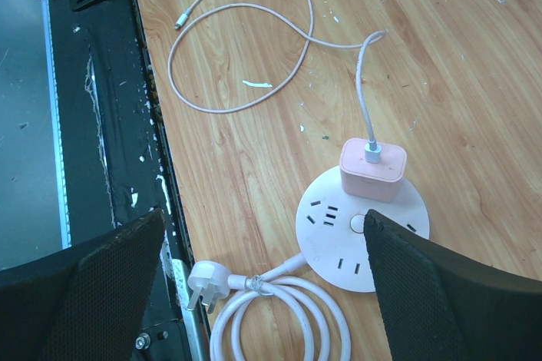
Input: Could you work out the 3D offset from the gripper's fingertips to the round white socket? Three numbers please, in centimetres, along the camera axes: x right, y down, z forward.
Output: [5.0, 0.9, 11.2]
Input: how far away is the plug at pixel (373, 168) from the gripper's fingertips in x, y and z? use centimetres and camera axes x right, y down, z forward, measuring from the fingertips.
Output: [7.0, -2.4, 6.9]
